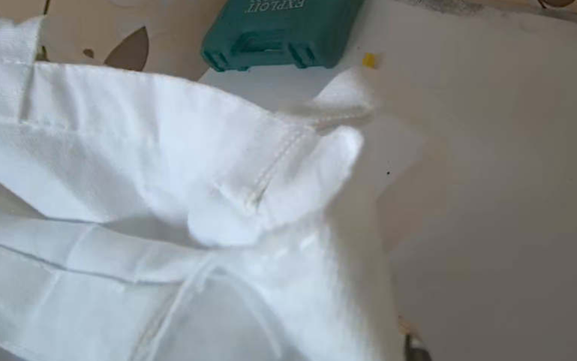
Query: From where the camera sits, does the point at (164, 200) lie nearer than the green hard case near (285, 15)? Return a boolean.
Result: True
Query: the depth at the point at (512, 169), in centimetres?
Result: 49.4 cm.
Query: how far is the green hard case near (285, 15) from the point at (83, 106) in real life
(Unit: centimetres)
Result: 59.1 cm.
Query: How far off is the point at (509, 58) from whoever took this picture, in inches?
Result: 22.0 in.
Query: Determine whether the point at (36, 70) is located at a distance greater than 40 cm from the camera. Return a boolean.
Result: False
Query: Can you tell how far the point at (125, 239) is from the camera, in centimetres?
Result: 20.0 cm.
